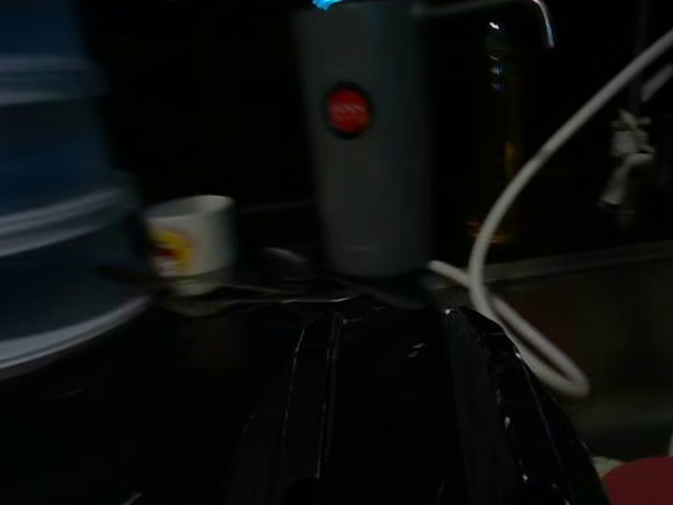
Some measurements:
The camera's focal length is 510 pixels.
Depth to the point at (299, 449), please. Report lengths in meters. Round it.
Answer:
0.07 meters
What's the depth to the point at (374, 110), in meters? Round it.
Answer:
0.42 meters
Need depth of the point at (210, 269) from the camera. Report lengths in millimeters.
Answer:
475 millimeters
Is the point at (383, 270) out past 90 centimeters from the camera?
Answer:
Nope
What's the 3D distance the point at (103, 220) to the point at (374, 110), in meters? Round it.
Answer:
0.23 meters
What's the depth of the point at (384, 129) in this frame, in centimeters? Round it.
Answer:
42 centimeters
